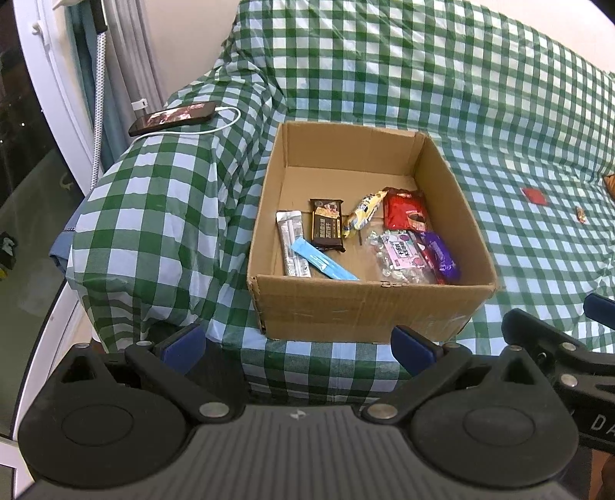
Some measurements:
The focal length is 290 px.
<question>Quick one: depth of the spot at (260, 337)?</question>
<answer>It's about 375 mm away.</answer>
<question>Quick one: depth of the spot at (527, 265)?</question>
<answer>It's about 428 mm away.</answer>
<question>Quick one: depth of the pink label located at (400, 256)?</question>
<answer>It's about 394 mm away.</answer>
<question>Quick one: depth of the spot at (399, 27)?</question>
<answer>It's about 517 mm away.</answer>
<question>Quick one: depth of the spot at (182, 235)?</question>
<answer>It's about 341 mm away.</answer>
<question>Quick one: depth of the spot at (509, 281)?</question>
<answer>It's about 409 mm away.</answer>
